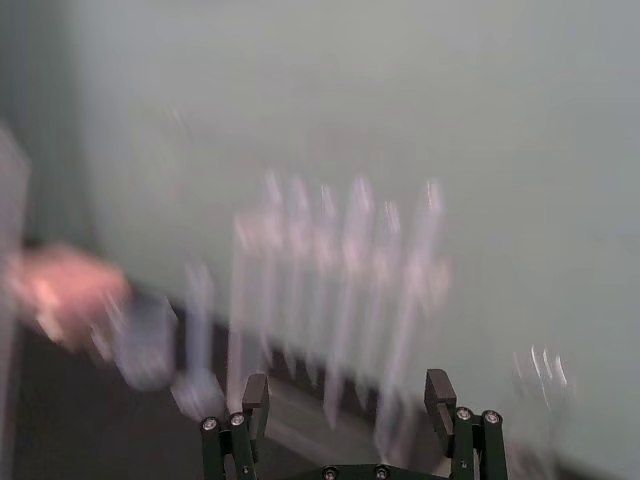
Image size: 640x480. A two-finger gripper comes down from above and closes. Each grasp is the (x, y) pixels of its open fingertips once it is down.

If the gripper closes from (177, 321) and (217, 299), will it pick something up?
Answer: Yes

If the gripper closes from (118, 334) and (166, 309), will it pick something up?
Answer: No

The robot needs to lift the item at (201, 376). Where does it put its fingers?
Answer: [[165, 320], [229, 300]]

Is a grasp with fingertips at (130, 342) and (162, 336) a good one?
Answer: No

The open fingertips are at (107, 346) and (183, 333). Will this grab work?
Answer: Yes

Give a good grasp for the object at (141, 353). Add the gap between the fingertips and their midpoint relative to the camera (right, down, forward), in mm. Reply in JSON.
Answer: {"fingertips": [[105, 348], [186, 335]], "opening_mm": 76, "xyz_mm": [-180, 97, 398]}

